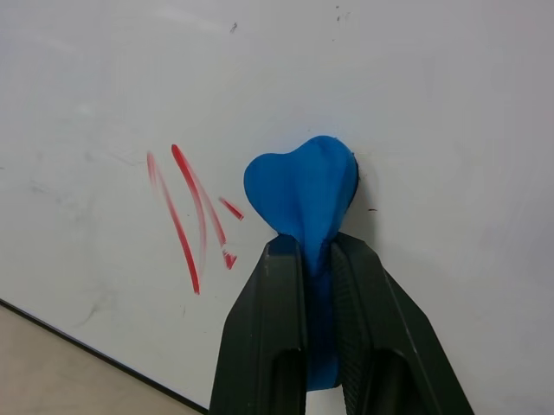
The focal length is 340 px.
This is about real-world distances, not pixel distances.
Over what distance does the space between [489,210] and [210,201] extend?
93 millimetres

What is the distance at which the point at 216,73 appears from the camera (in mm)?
119

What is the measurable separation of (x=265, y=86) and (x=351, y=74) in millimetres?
29

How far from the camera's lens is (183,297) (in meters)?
0.152

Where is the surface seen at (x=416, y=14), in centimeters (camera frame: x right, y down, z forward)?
(4.0, -5.4, 9.4)

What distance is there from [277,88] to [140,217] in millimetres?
81

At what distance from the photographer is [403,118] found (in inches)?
3.97

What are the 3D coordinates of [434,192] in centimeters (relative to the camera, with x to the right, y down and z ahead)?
(4.9, -0.4, 10.2)

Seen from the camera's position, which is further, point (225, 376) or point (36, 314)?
point (36, 314)

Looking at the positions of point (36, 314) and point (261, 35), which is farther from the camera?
point (36, 314)

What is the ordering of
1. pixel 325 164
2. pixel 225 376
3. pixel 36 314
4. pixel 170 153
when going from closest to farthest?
pixel 225 376 < pixel 325 164 < pixel 170 153 < pixel 36 314

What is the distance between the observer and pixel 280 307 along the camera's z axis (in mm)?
66

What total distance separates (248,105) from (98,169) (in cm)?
7.7

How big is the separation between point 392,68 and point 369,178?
33 millimetres

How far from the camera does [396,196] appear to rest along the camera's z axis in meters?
0.106

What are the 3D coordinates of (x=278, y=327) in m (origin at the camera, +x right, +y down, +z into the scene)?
(0.001, 0.022, 0.063)

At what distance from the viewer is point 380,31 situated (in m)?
0.098

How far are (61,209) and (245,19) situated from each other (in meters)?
0.122

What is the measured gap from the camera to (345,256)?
7.8 centimetres

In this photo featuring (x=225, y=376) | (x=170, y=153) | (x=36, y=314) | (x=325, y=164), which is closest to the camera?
(x=225, y=376)

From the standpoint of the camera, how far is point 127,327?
173 millimetres

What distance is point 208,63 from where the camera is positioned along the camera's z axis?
11.9cm
